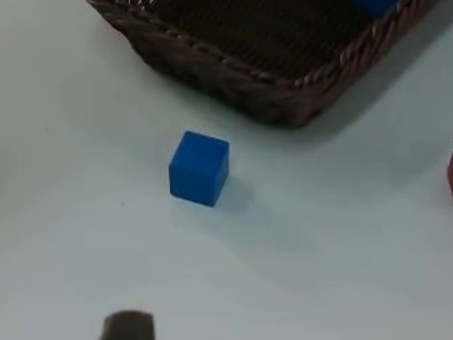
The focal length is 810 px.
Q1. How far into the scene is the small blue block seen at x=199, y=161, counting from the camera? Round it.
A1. 46 centimetres

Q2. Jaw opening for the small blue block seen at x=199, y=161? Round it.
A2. 4 centimetres

